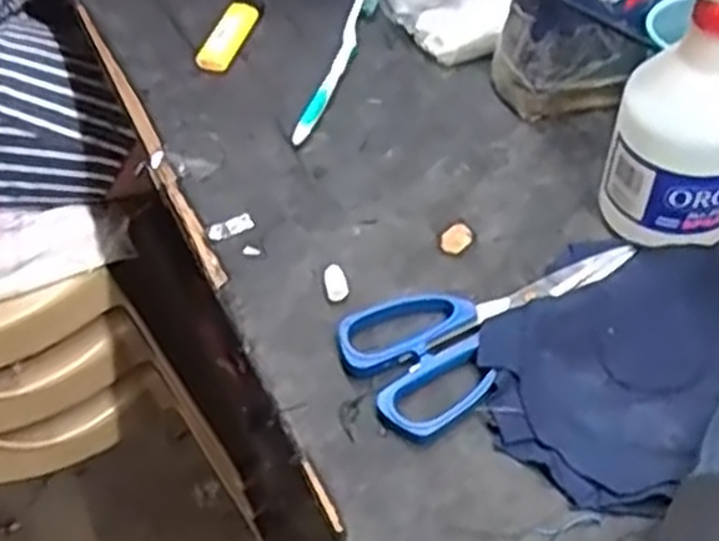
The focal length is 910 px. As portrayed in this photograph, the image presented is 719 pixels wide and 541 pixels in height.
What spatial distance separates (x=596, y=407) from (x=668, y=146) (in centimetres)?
14.2

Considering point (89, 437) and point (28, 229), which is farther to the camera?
point (89, 437)

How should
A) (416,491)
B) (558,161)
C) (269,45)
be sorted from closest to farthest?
(416,491) < (558,161) < (269,45)

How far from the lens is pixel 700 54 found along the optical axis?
0.458 metres

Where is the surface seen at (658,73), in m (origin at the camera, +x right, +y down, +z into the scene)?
(0.155, -0.102, 0.478)

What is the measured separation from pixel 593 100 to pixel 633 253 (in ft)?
0.447

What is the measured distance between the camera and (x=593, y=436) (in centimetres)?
45.2

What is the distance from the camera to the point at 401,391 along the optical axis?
0.474m

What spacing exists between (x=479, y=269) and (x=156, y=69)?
0.954ft

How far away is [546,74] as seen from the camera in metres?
0.594

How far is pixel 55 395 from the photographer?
878 millimetres

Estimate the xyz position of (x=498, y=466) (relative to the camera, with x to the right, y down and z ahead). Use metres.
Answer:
(0.069, 0.097, 0.448)

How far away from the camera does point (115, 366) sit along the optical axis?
0.901 meters

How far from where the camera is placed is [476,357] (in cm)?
48.1

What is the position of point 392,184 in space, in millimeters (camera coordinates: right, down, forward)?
(21, -55, 584)

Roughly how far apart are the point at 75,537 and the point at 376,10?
956 millimetres

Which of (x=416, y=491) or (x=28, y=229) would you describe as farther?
(x=28, y=229)

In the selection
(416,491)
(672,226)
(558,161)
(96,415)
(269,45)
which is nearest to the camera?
(416,491)

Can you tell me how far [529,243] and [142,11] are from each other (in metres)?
0.369

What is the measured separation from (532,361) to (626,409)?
5.2 centimetres

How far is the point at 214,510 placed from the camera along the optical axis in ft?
4.330

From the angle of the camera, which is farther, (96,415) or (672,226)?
(96,415)

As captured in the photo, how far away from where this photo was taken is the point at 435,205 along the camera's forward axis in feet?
1.866
